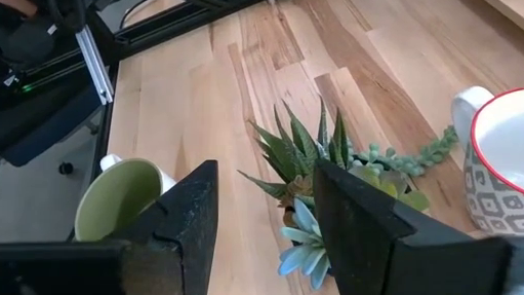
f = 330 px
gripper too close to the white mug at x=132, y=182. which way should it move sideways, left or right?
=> Right.
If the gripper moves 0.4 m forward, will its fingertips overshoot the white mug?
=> Yes.
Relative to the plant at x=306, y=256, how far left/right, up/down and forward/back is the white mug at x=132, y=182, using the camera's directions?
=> Left 0.156 m, then up 0.026 m, then forward 0.124 m.
